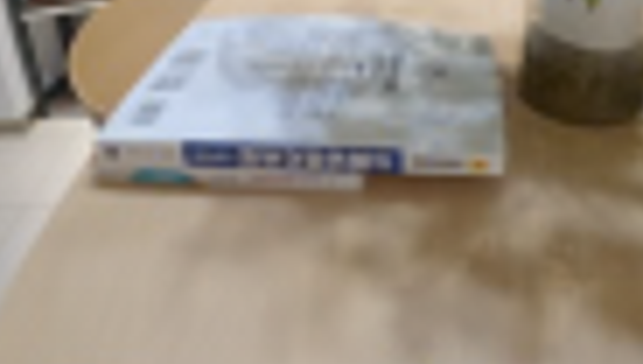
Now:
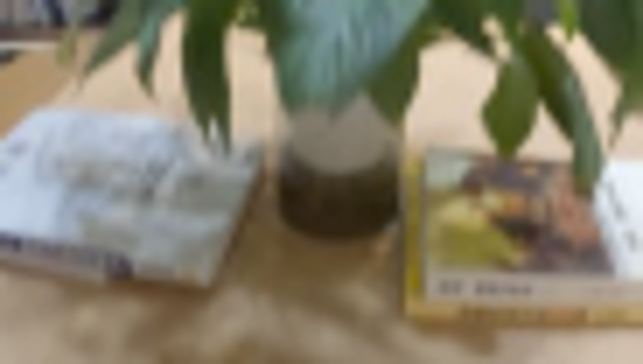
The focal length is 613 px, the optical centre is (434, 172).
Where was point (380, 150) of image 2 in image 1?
[637, 31]
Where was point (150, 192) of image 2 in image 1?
[392, 84]
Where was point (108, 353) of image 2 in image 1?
[398, 266]
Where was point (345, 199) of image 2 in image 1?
[610, 81]
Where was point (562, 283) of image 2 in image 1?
out of view
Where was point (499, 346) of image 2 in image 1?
out of view
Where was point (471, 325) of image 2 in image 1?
out of view
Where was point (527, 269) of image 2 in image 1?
out of view
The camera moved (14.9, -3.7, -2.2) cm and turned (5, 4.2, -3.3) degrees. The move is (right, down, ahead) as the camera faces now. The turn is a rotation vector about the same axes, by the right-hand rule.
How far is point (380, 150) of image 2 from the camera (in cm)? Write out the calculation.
Match in image 1: (637, 31)
Lens distortion: too large to triangulate
Estimated depth ≈ 42.1 cm
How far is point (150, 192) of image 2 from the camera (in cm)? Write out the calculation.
Match in image 1: (392, 84)
Lens distortion: too large to triangulate
Estimated depth ≈ 40.8 cm
